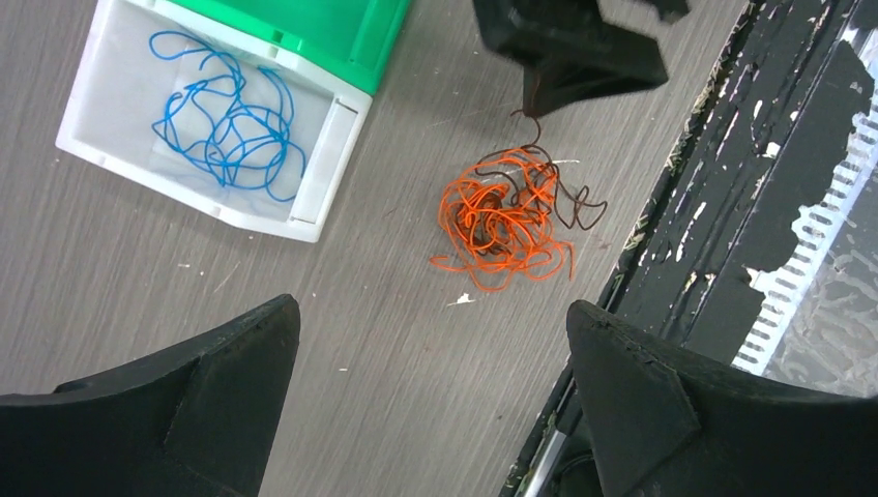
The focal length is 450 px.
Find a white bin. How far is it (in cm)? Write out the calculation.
Pixel: (126, 83)
Edges: (175, 199), (244, 34)
Apparent size = sqrt((244 - 175)**2 + (199 - 34)**2) = 179 px
Real size ~ 11.9 cm
Distance from the camera = focal length * real size / apparent size = 450 * 11.9 / 179 = 29.9 cm
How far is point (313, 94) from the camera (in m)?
0.36
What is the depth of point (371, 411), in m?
0.39
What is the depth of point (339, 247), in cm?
37.6
